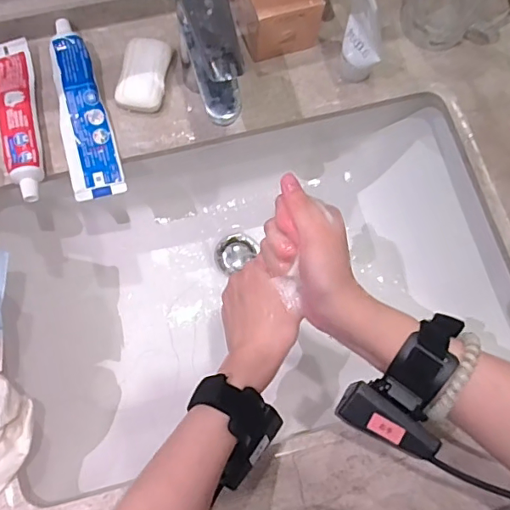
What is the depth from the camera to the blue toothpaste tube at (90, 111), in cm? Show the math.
Edges: (60, 18), (102, 196)
True size parallel to the image plane ≈ 18.9 cm
Apparent size = sqrt((102 - 60)^2 + (196 - 18)^2) = 183 px
Focal length ≈ 500 px
Distance from the camera = focal length * true size / apparent size = 500 * 18.9 / 183 = 51.6 cm
